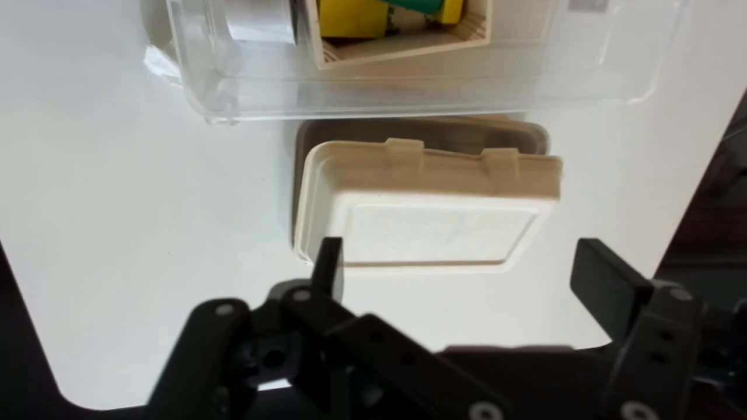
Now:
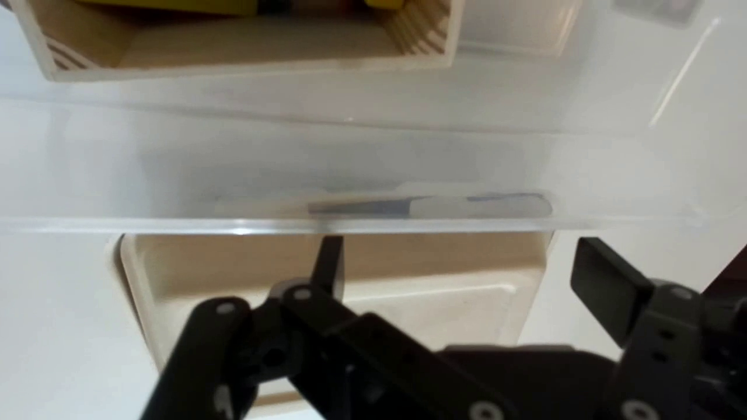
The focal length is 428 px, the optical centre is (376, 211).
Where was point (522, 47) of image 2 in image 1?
[522, 38]
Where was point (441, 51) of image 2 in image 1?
[483, 37]
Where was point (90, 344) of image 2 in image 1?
[269, 265]
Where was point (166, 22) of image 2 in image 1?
[346, 44]
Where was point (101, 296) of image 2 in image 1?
[281, 225]
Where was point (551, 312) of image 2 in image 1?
[572, 230]
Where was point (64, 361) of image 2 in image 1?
[253, 279]
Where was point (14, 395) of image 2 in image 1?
hidden
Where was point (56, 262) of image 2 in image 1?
[261, 201]
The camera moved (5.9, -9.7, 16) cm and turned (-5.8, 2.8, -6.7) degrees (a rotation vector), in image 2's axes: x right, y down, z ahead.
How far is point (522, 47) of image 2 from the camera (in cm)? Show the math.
Same point in image 1: (522, 38)
Lens distortion: small
Corrected for the turn = (522, 38) rotated by (5.8, -2.8, 6.7) degrees = (527, 7)
Parallax in y = 7 - 47 = -40 px
Pixels from centre = 7 - 211 = -204 px
Depth = (focal length * move down - pixels from centre * move ahead) / parallax = (428 * (-9.7) - (-204) * 16) / (-40) = (-4151.6 - (-3264)) / (-40) = -887.6 / (-40) = 22.2 cm
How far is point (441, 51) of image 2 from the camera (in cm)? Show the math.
Same point in image 1: (483, 37)
Lens distortion: small
Corrected for the turn = (483, 37) rotated by (5.8, -2.8, 6.7) degrees = (488, 0)
Parallax in y = 0 - 51 = -51 px
Pixels from centre = 0 - 211 = -211 px
Depth = (focal length * move down - pixels from centre * move ahead) / parallax = (428 * (-9.7) - (-211) * 16) / (-51) = (-4151.6 - (-3376)) / (-51) = -775.6 / (-51) = 15.2 cm
